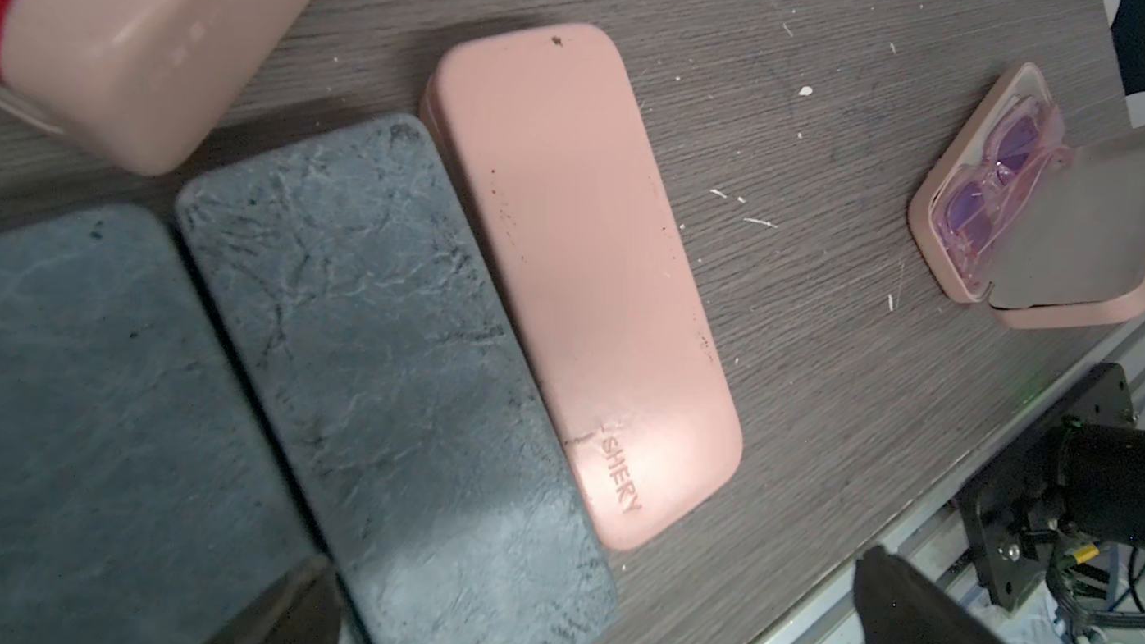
Query: How long is the pink case at [528, 111] in reality? Reply in plain English.
Result: 15.9 centimeters, roughly.
